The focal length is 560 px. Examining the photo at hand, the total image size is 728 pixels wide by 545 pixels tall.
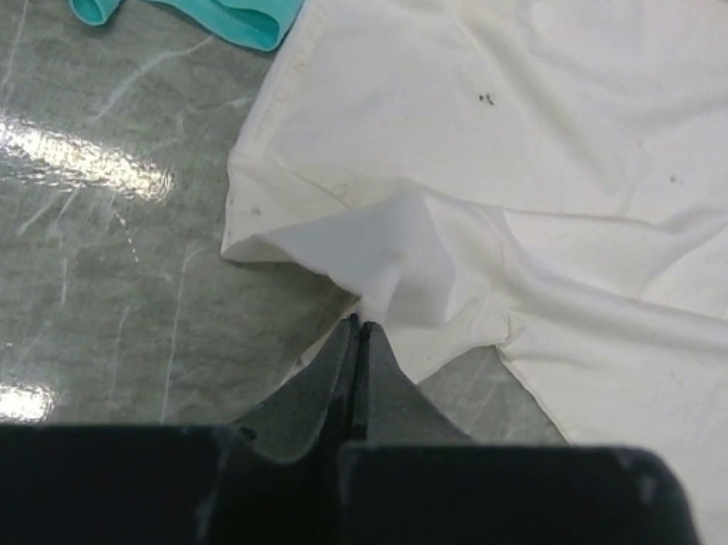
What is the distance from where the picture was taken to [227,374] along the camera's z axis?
267 millimetres

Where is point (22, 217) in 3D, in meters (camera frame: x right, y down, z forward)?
(-0.141, -0.023, 0.233)

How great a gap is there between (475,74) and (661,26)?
15.7cm

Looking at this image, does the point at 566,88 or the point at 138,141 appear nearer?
the point at 138,141

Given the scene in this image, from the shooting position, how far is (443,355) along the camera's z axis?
30.0cm

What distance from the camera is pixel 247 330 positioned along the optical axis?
0.885 ft

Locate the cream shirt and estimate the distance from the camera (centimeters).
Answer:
[574, 180], 34.1 centimeters

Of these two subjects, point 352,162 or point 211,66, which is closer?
point 211,66

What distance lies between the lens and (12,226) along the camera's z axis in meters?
0.232

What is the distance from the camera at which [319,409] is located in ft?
0.286

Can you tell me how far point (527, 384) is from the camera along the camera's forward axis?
334 millimetres

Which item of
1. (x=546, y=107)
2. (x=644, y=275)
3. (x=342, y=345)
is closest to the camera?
(x=342, y=345)

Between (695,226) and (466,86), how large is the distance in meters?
0.207

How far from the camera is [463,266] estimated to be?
0.980 ft

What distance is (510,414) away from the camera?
12.99 inches

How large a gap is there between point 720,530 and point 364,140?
0.397 meters

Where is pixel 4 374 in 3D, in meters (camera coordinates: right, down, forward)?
(-0.148, 0.042, 0.233)

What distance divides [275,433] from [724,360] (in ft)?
1.408
